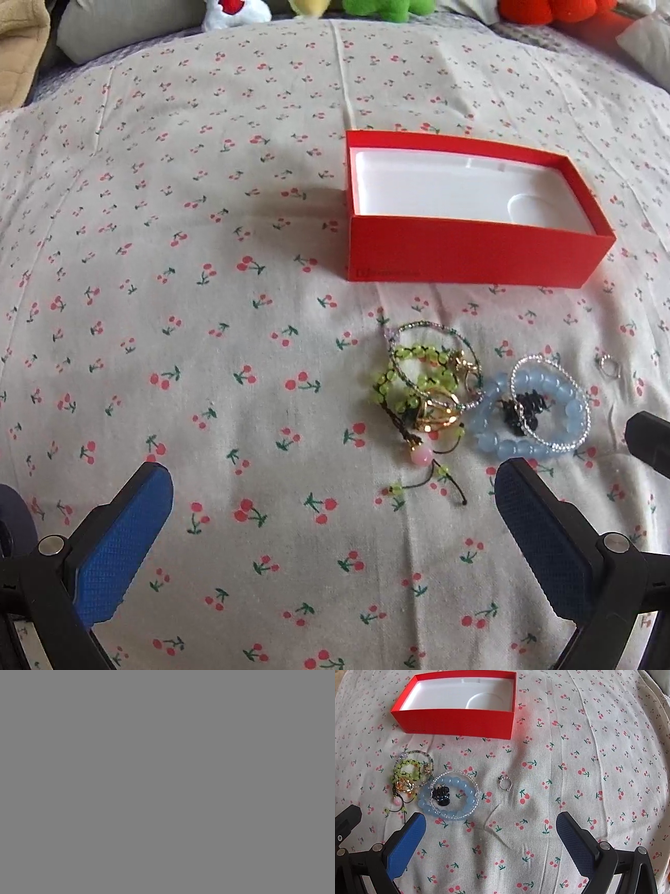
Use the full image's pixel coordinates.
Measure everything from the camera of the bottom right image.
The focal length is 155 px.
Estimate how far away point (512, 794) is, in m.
0.185
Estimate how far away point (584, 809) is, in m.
0.168
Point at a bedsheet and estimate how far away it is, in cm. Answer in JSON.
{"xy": [585, 749], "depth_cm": 20.1}
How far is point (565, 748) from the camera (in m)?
0.203
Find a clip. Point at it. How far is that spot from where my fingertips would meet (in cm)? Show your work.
Where the fingertips would meet: at (494, 812), depth ~ 12.9 cm
Clip: at (441, 795), depth ~ 18.5 cm
Forward = object depth - fingertip depth = 18.5 - 12.9 = 5.6 cm
Right of the fingertips ~ -6.6 cm
Down from the fingertips ~ -0.3 cm
Distance = sqrt(forward**2 + right**2 + down**2) = sqrt(5.6**2 + (-6.6)**2 + (-0.3)**2) = 8.7 cm
